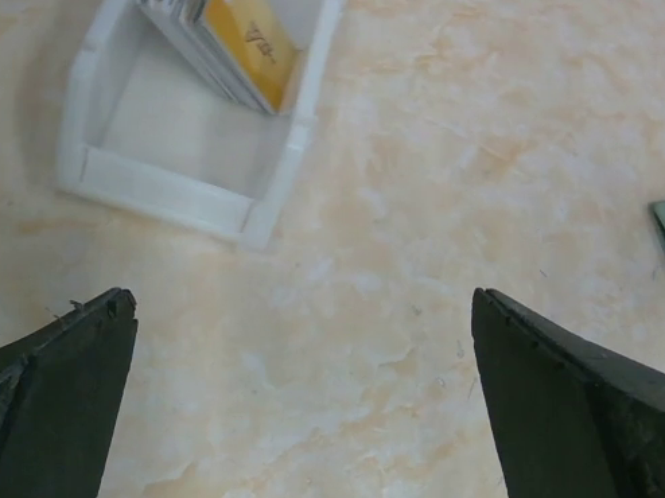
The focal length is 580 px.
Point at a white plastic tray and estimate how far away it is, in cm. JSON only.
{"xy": [154, 194], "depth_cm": 31.1}
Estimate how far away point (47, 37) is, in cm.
36.4
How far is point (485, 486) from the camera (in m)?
0.350
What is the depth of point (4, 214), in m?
0.323
